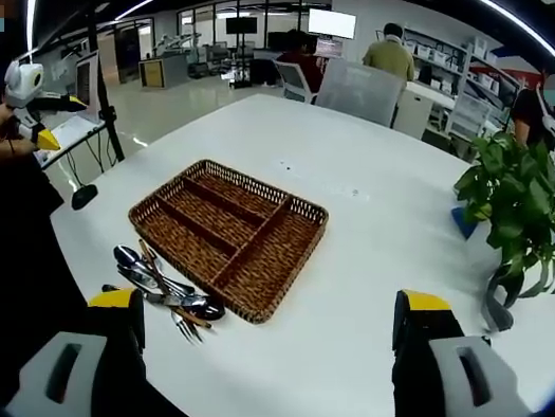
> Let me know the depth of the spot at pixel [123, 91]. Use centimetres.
428.3 cm
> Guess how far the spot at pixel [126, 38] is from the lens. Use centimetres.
379.8 cm
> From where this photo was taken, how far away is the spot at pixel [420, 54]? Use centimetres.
305.7 cm
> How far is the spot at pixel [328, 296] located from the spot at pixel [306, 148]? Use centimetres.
49.6 cm
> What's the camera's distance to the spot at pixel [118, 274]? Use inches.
13.7 in
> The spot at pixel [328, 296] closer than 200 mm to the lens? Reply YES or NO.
NO
